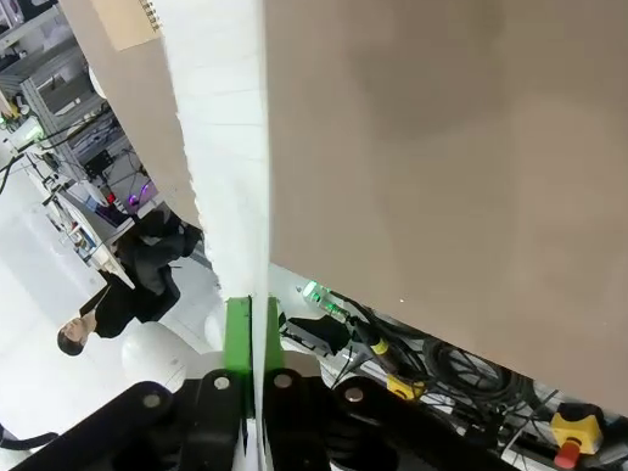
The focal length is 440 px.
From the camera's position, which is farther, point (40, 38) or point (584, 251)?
point (40, 38)

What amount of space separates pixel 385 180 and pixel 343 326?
684mm

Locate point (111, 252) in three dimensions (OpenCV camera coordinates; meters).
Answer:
(-1.070, 0.094, 2.178)

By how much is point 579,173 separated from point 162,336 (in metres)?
0.65

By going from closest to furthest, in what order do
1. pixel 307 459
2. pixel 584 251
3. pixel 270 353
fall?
pixel 307 459, pixel 270 353, pixel 584 251

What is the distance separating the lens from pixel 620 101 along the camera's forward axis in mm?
184

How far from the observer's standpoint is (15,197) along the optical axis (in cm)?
196.8

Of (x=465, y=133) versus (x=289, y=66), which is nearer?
(x=465, y=133)

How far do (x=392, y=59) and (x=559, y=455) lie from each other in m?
0.66

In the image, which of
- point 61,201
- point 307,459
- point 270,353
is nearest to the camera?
point 307,459

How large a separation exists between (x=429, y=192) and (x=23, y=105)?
2086 millimetres

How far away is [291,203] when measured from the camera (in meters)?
0.47

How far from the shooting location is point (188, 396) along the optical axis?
0.10 metres

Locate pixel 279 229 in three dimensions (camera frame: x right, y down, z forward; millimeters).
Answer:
(-42, -7, 538)

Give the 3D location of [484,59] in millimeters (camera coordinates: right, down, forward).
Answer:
(98, -99, 224)

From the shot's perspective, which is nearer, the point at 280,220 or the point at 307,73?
the point at 307,73

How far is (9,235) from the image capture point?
192.1cm

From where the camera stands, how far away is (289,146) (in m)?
0.41

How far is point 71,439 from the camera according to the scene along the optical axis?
7.9cm

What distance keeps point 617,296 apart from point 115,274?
2.56 meters

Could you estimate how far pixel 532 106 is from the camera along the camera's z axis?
225mm

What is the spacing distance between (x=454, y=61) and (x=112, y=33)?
0.43 m

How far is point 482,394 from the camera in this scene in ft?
2.43
